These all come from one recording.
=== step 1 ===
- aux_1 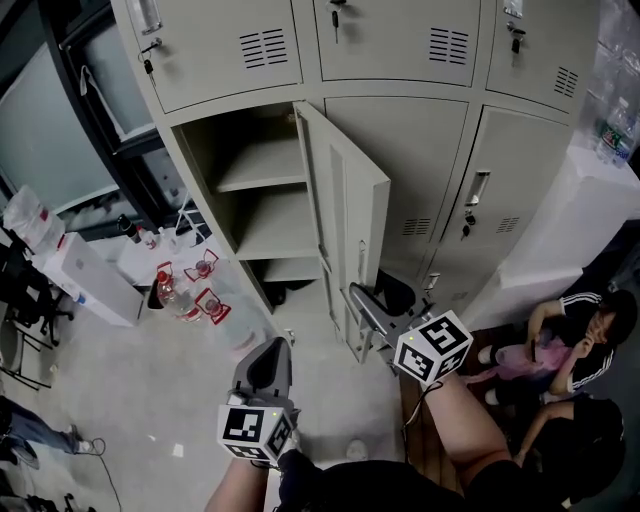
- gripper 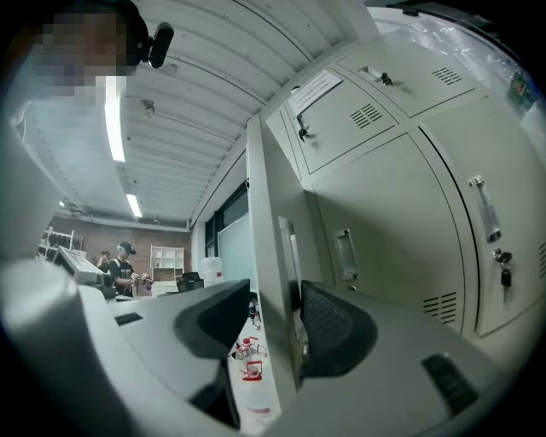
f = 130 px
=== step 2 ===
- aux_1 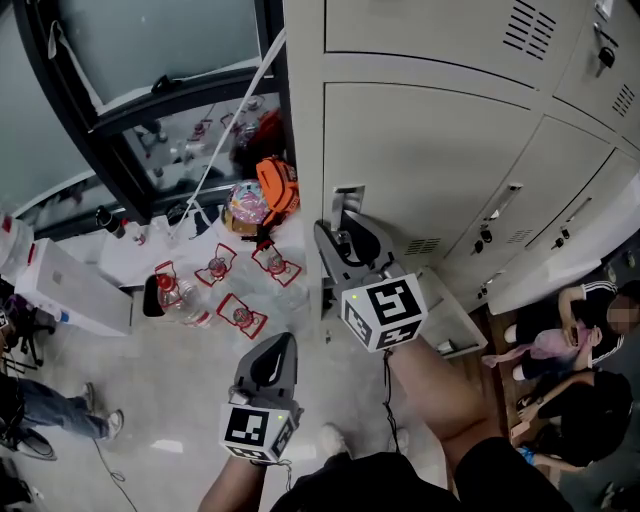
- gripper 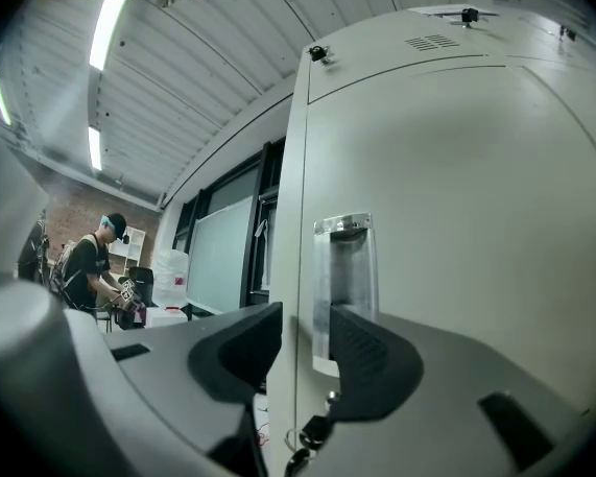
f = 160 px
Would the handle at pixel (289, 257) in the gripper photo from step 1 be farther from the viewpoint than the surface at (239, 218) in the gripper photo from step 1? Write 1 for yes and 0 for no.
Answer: 0
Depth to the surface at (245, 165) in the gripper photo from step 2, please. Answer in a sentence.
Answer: The surface at (245, 165) in the gripper photo from step 2 sits about 1891 millimetres away.
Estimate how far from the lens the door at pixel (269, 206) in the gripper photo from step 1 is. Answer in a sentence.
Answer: The depth is 106 millimetres.
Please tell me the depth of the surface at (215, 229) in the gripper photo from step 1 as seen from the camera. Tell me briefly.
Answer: 3065 millimetres from the camera.
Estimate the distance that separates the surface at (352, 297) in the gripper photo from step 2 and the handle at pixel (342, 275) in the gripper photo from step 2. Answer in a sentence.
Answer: It's about 19 millimetres.
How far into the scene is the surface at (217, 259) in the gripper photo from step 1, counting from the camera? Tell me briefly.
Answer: 1592 millimetres or so.
